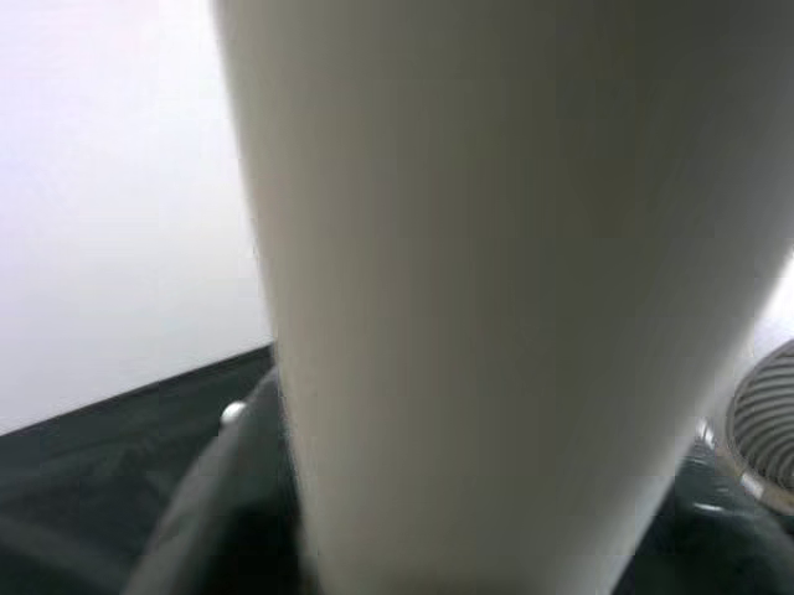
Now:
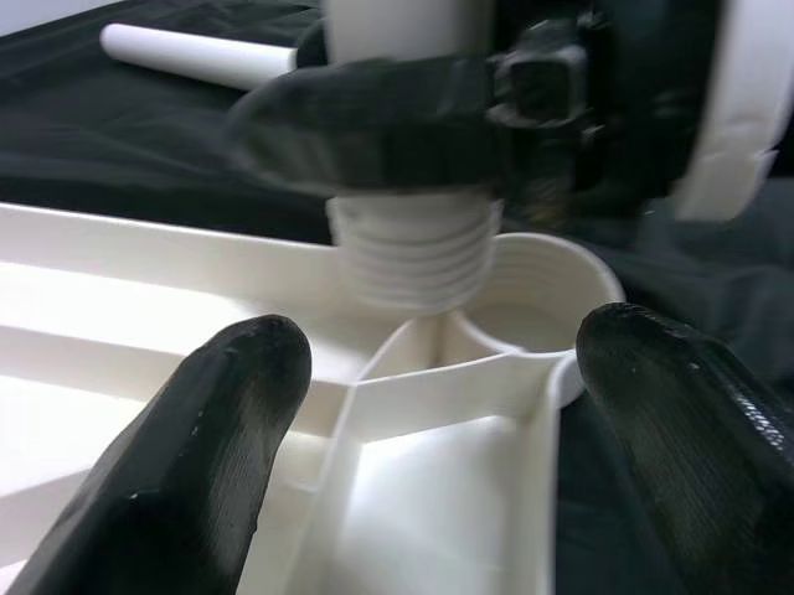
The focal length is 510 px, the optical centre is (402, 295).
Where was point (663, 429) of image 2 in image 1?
on the gripper
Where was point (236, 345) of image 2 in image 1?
on the gripper
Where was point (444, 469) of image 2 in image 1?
out of view
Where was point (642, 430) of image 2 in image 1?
on the gripper
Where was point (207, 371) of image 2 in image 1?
on the gripper
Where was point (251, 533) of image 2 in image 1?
on the gripper
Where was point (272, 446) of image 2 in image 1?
on the gripper
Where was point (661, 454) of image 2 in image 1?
on the gripper
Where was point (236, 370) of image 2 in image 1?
on the gripper
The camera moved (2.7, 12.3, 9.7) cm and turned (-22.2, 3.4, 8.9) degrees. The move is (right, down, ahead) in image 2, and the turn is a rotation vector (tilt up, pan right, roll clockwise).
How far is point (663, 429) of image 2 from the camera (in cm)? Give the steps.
Match in image 1: it moves with the camera, so can't triangulate
Depth by eye ≈ 7.2 cm
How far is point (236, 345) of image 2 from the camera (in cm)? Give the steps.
Match in image 1: it moves with the camera, so can't triangulate
Depth by eye ≈ 7.8 cm
